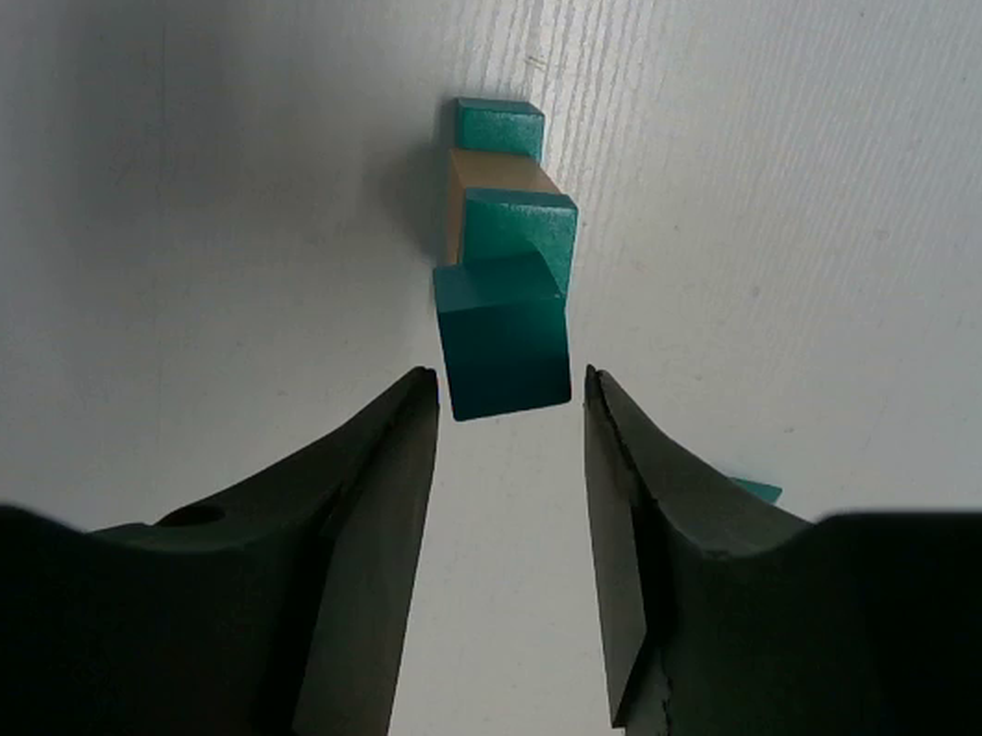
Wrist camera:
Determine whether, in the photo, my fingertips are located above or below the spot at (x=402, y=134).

below

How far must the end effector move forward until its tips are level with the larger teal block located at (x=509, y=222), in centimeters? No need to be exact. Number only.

3

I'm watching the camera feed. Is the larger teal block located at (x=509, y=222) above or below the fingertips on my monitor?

above

